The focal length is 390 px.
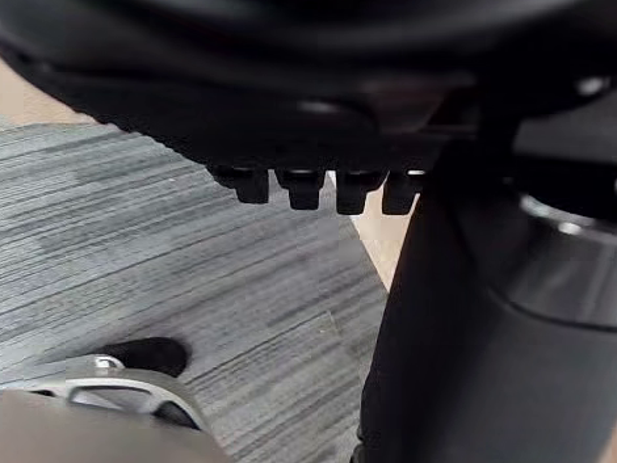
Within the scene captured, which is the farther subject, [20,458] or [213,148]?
[20,458]

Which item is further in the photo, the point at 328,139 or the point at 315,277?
the point at 315,277

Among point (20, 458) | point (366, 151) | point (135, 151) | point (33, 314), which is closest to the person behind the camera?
point (366, 151)

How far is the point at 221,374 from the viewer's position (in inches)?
21.85

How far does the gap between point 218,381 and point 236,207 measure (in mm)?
262

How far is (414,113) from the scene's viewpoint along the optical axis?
0.159 ft

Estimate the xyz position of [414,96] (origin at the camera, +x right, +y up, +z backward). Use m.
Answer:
(0.012, 0.016, -0.046)

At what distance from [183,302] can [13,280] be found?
0.666ft

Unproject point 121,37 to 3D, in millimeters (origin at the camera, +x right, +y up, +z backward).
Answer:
(-19, 20, -44)

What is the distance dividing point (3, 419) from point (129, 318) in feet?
1.311

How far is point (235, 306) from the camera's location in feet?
1.928

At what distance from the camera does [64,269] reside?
0.537 m

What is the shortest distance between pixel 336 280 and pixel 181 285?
0.242 metres

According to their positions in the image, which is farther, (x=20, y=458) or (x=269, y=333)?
(x=269, y=333)

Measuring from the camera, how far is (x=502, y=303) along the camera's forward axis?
43 mm

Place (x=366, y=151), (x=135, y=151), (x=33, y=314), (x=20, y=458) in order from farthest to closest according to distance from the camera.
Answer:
(x=135, y=151), (x=33, y=314), (x=20, y=458), (x=366, y=151)

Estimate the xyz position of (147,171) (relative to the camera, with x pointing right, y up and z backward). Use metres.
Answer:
(-0.237, 0.088, -0.606)

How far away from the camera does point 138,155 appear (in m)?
0.608

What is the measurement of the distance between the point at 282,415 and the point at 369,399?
55.3 centimetres

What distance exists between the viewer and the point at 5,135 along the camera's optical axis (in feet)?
1.846

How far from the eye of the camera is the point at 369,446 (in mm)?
67

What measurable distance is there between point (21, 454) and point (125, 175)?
503mm

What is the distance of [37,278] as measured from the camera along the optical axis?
0.525 metres
